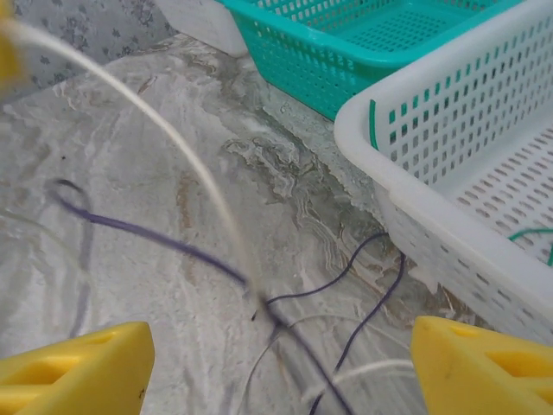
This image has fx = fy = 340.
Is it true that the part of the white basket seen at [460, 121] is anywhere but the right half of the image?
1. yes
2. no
2.
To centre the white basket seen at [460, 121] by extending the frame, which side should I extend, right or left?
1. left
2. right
2.
